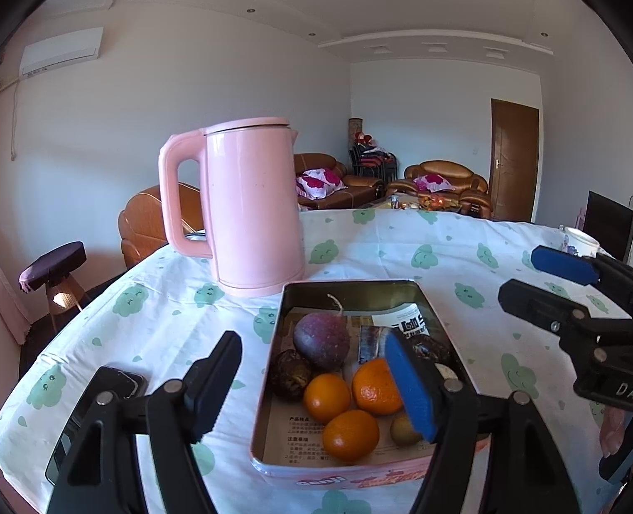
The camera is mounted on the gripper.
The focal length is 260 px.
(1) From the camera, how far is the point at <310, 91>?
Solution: ~331.4 cm.
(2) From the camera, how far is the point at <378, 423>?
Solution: ~15.9 cm.
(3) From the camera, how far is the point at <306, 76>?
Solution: ~315.0 cm.
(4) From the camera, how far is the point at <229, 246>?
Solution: ~31.3 cm.
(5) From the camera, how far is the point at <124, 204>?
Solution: ~173.4 cm.
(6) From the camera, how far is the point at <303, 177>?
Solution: ~281.0 cm.
